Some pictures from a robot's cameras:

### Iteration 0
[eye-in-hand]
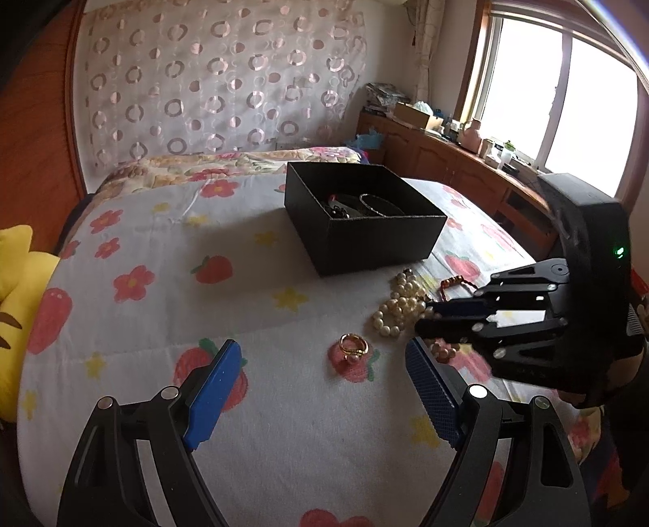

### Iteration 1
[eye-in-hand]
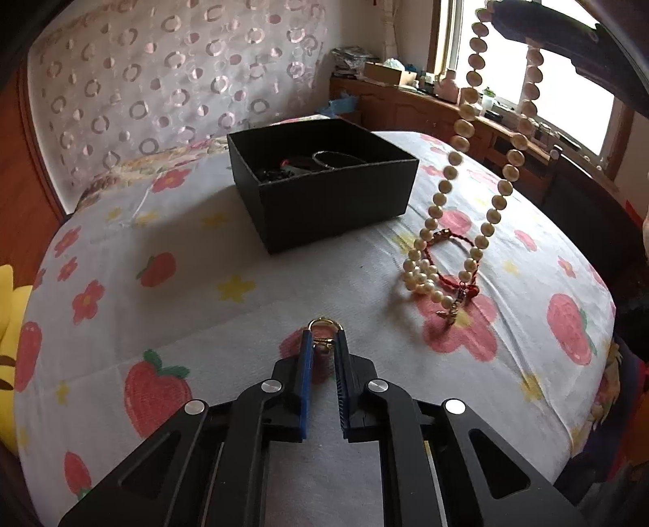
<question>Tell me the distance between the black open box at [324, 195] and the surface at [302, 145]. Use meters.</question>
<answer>0.123</answer>
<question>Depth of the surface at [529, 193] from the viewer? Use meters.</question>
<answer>0.870</answer>
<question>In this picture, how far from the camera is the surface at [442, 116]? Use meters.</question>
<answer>1.096</answer>
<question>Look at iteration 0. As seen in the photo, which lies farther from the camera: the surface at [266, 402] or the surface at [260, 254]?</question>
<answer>surface at [260, 254]</answer>
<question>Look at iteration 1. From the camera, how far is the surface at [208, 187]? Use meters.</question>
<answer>0.239</answer>
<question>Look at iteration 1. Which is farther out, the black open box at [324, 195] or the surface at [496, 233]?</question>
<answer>surface at [496, 233]</answer>
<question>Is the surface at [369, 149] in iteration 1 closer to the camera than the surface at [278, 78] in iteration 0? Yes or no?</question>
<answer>Yes.</answer>
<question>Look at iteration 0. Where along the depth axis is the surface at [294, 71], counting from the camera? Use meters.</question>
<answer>1.446</answer>
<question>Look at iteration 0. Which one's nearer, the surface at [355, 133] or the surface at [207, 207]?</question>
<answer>surface at [207, 207]</answer>
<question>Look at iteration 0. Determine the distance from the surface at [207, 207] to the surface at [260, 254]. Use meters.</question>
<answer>0.112</answer>
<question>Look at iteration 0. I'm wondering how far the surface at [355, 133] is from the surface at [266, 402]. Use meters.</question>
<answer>2.380</answer>
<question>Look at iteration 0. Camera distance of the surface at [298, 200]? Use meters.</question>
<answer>0.234</answer>
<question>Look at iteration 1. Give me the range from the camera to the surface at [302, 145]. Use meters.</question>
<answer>0.238</answer>
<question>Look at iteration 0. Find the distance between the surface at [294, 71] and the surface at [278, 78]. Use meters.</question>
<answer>0.145</answer>
